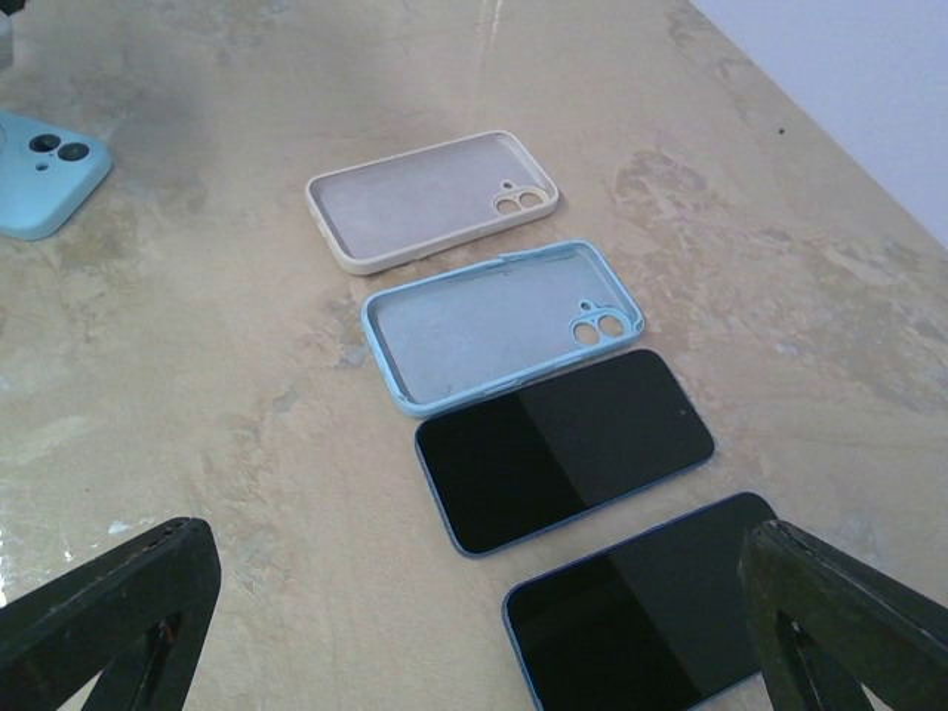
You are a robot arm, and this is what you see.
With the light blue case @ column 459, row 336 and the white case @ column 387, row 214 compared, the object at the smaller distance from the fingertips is the light blue case.
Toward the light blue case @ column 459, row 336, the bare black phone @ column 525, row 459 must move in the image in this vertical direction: up.
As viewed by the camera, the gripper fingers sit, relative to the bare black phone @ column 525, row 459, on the left.
